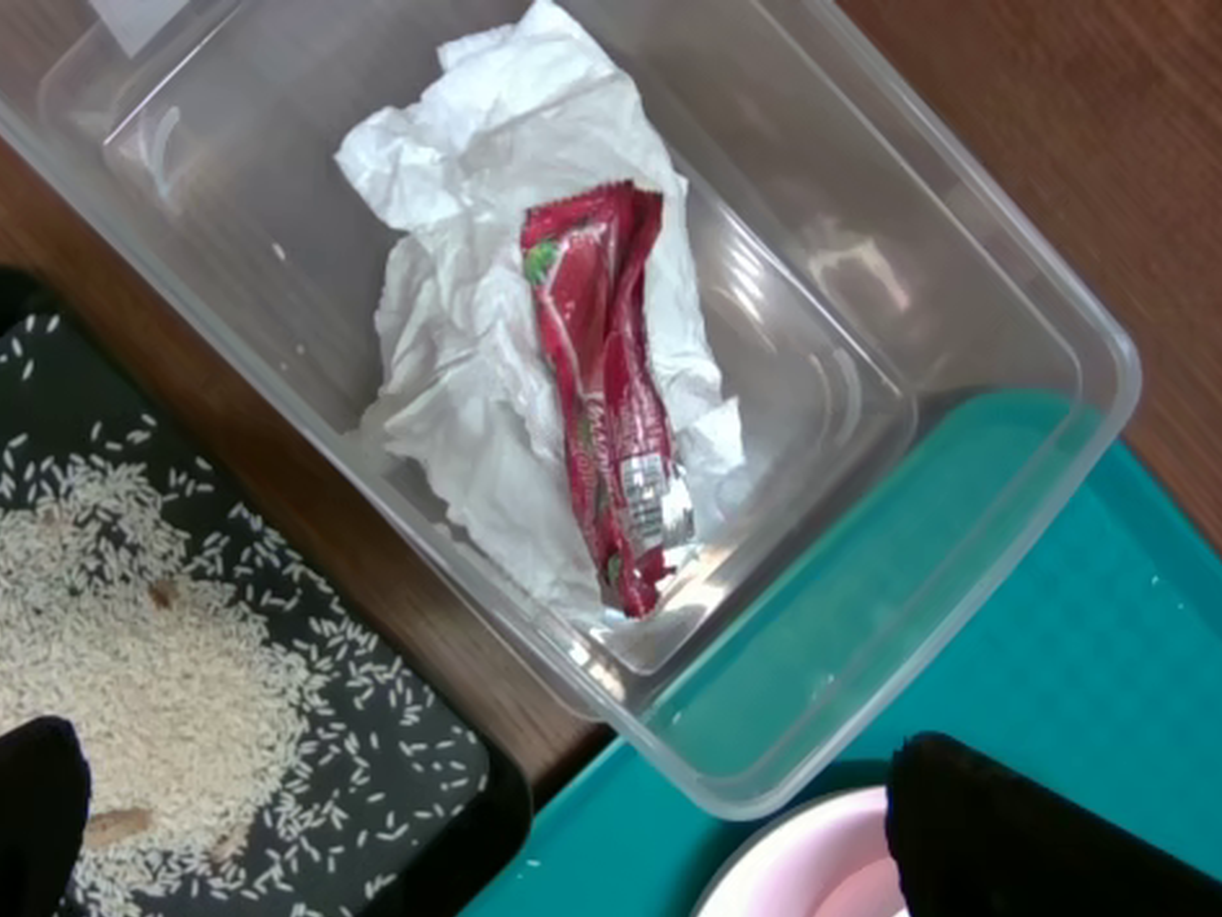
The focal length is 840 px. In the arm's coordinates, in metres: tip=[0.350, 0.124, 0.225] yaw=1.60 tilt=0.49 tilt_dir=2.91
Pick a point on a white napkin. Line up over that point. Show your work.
White napkin: pixel (526, 130)
Going straight down, the gripper lands at: (409, 563)
Offset right in the image ≈ 0.036 m
Offset up in the image ≈ 0.153 m
Image right, in the arm's axes = (cos(yaw), sin(yaw)) = (cos(1.60), sin(1.60)) = (-0.029, 1.000)
Image up, in the arm's axes = (-sin(yaw), cos(yaw)) = (-1.000, -0.029)
Move = offset right · image right + offset up · image up = 0.036 · (-0.029, 1.000) + 0.153 · (-1.000, -0.029) = (-0.154, 0.032) m
Goal = tip + move = (0.350, 0.124) + (-0.154, 0.032) = (0.196, 0.156) m
Distance to move = √((-0.154)² + 0.032²) = 0.157 m
Lined up before moving (within 0.02 m)? 0.157 ≥ 0.02, so no
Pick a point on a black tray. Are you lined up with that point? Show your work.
Black tray: pixel (19, 371)
Going straight down, the gripper lands at: (409, 563)
Offset right in the image ≈ -0.143 m
Offset up in the image ≈ 0.071 m
Image right, in the arm's axes = (cos(yaw), sin(yaw)) = (cos(1.60), sin(1.60)) = (-0.029, 1.000)
Image up, in the arm's axes = (-sin(yaw), cos(yaw)) = (-1.000, -0.029)
Move = offset right · image right + offset up · image up = -0.143 · (-0.029, 1.000) + 0.071 · (-1.000, -0.029) = (-0.067, -0.145) m
Goal = tip + move = (0.350, 0.124) + (-0.067, -0.145) = (0.283, -0.021) m
Distance to move = √((-0.067)² + (-0.145)²) = 0.160 m
Lined up (within 0.02 m)? 0.160 ≥ 0.02, so no
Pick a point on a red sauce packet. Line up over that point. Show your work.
Red sauce packet: pixel (588, 231)
Going straight down, the gripper lands at: (409, 563)
Offset right in the image ≈ 0.054 m
Offset up in the image ≈ 0.113 m
Image right, in the arm's axes = (cos(yaw), sin(yaw)) = (cos(1.60), sin(1.60)) = (-0.029, 1.000)
Image up, in the arm's axes = (-sin(yaw), cos(yaw)) = (-1.000, -0.029)
Move = offset right · image right + offset up · image up = 0.054 · (-0.029, 1.000) + 0.113 · (-1.000, -0.029) = (-0.115, 0.051) m
Goal = tip + move = (0.350, 0.124) + (-0.115, 0.051) = (0.235, 0.175) m
Distance to move = √((-0.115)² + 0.051²) = 0.126 m
Lined up before moving (within 0.02 m)? 0.126 ≥ 0.02, so no
